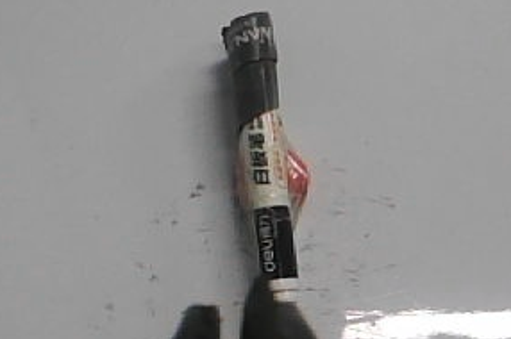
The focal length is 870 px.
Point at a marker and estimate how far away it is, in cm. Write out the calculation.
Pixel: (267, 163)
Edges: (238, 160), (293, 154)
Span in the image = sqrt((293 - 238)**2 + (160 - 154)**2) = 55 px
True span ~ 2.2 cm
Depth = focal length * true span / span in the image = 870 * 2.2 / 55 = 34.8 cm
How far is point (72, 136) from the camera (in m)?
0.361
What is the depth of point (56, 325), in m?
0.345
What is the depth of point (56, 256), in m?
0.351
